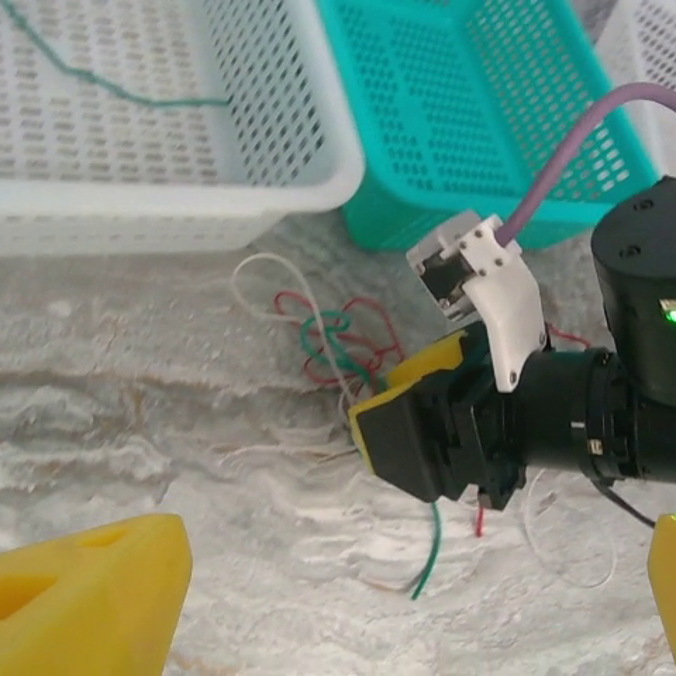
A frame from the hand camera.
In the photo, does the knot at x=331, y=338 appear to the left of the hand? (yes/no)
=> yes
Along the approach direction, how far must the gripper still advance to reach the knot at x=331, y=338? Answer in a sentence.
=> Moving straight along its axis, the tool tip reaches the level of the knot at x=331, y=338 after 10.1 inches.
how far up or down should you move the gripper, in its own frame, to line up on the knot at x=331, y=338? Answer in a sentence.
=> For the arm to point straight at the knot at x=331, y=338, its up/down shift in the gripper's frame is 3.3 inches down.
